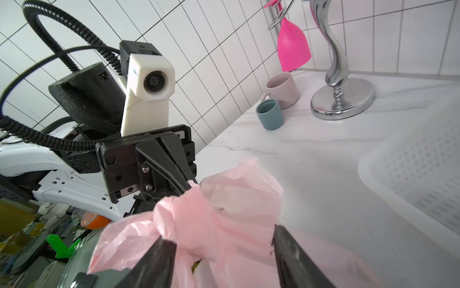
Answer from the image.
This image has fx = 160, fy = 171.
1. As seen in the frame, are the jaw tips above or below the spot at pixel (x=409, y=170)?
Below.
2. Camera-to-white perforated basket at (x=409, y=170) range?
Approximately 24.6 cm.
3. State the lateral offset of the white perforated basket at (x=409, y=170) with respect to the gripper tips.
28.5 cm right.
